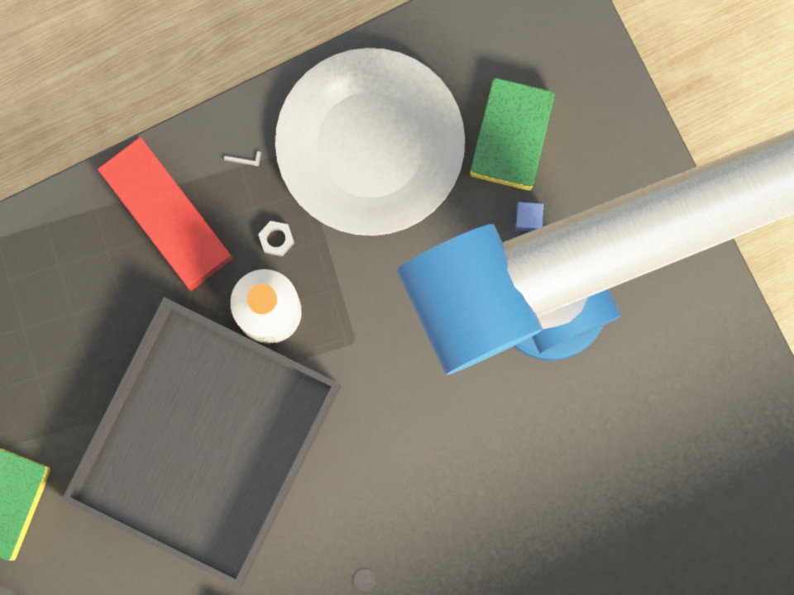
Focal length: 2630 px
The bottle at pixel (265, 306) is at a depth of 2.6 m.
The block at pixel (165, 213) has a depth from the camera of 2.7 m.
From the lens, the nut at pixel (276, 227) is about 2.7 m away.
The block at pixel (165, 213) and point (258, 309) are 0.2 m apart.
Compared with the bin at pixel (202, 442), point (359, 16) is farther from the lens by 0.9 m.
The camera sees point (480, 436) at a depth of 2.7 m.
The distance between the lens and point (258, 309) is 2.6 m.
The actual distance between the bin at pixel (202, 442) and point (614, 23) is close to 0.6 m.
